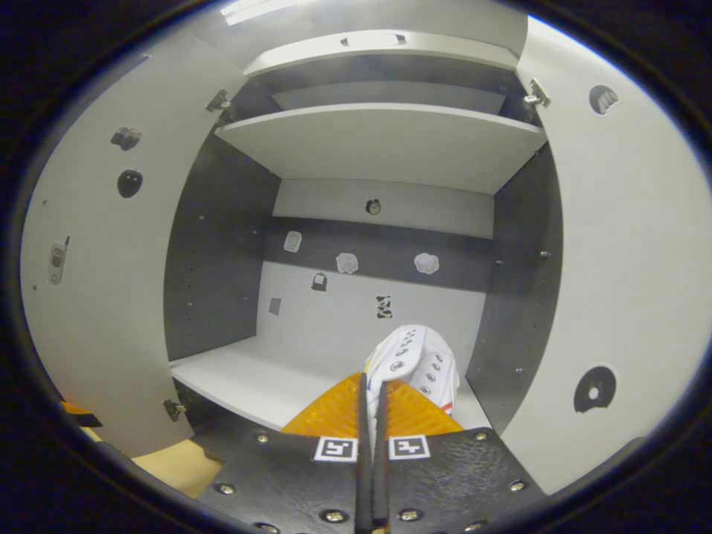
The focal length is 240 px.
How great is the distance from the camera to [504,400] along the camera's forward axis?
208mm

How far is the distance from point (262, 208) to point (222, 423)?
1.708 feet

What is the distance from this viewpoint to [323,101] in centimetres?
40.9

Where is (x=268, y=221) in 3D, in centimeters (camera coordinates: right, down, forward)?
(-20.6, -12.2, 52.6)

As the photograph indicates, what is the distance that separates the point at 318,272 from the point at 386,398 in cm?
43.4

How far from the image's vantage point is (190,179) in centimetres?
27.4

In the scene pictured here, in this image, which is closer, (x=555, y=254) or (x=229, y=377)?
(x=555, y=254)

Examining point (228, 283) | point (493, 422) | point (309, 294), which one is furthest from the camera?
point (309, 294)

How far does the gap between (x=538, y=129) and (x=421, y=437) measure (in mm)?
362

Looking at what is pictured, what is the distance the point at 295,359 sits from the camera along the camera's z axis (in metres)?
0.455

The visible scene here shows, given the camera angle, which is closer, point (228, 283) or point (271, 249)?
point (228, 283)

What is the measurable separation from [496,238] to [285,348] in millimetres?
530

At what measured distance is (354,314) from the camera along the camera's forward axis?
0.496m

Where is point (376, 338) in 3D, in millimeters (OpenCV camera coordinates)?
(42, 171, 479)

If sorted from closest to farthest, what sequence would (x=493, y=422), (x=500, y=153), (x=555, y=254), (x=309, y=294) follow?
(x=555, y=254), (x=493, y=422), (x=500, y=153), (x=309, y=294)

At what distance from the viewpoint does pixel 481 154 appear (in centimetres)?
29.7

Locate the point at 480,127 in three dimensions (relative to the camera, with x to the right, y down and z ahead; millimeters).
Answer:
(160, -212, 230)

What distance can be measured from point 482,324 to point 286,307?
430 millimetres

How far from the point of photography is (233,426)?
306 millimetres

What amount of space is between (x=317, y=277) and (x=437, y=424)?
465 mm

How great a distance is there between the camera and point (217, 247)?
0.379 metres

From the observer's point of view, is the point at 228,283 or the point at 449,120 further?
the point at 228,283

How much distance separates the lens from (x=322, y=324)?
1.680 feet
